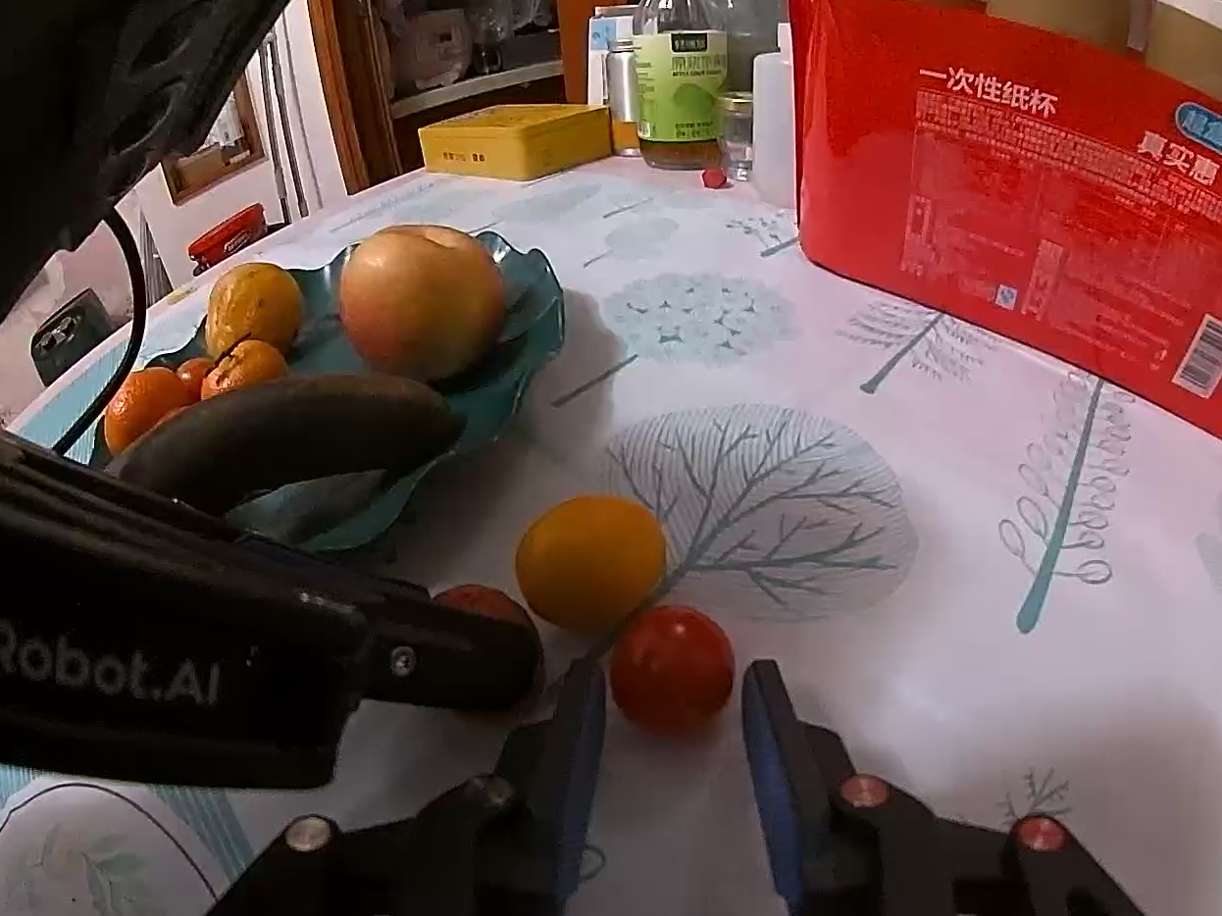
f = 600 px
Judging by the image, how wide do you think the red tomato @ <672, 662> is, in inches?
around 1 in
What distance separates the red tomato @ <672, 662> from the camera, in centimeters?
around 12 cm
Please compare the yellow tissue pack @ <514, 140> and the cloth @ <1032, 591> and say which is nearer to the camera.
the cloth
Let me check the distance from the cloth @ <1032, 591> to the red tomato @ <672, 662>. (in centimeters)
around 11 cm
